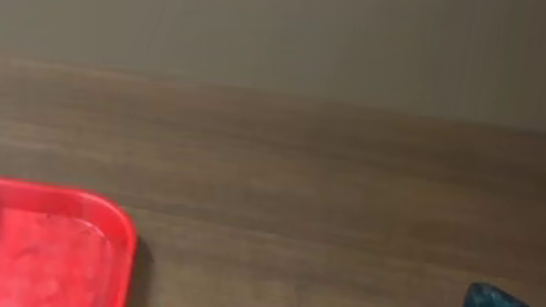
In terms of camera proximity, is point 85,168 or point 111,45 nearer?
point 85,168

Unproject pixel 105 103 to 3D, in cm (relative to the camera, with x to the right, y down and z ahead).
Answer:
(-15.8, -4.6, 54.4)

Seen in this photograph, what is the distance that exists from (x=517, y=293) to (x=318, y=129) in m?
0.221

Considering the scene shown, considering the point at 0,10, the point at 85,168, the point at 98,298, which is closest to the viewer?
the point at 98,298

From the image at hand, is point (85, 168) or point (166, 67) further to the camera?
point (166, 67)

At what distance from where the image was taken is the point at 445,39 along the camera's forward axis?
1.988 feet

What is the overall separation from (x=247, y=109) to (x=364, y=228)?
0.186m

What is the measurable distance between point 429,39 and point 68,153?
0.362 m

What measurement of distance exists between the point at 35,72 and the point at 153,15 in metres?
0.133

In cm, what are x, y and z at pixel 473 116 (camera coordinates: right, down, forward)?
(20.1, -4.0, 65.5)

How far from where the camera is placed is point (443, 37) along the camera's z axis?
60.5 centimetres

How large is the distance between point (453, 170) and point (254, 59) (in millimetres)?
210

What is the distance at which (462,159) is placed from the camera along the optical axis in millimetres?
588

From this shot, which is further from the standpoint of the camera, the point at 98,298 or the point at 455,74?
the point at 455,74

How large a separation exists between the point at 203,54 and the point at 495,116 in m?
0.307

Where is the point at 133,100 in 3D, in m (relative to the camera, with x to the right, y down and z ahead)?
(-0.135, -0.051, 0.558)

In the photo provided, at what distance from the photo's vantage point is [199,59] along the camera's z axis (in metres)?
0.604

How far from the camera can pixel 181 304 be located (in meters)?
0.353

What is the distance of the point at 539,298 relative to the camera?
0.432m

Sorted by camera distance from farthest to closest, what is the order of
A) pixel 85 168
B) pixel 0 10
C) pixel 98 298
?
pixel 0 10, pixel 85 168, pixel 98 298

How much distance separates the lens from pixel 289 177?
497 millimetres

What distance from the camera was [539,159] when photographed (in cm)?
61.9

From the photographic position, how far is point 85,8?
568mm
